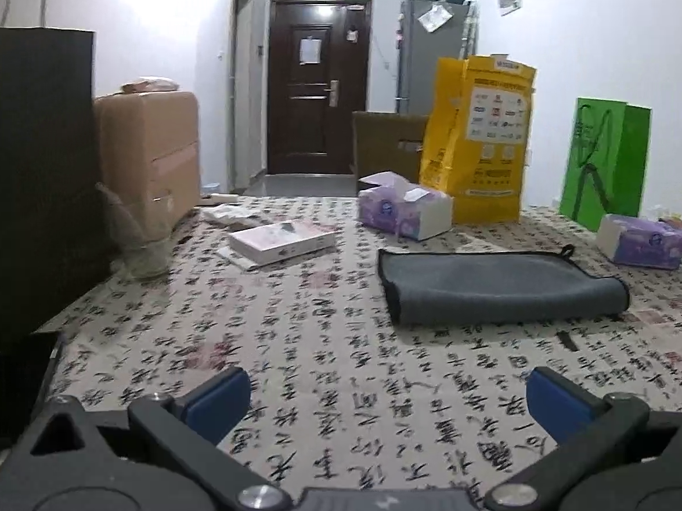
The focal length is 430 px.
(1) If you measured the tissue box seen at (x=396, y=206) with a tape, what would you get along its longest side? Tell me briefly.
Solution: around 159 mm
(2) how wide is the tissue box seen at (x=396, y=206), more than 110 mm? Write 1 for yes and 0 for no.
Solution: 0
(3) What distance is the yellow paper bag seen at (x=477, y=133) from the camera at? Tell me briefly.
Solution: The depth is 697 mm.
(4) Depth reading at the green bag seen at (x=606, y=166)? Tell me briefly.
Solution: Roughly 750 mm.
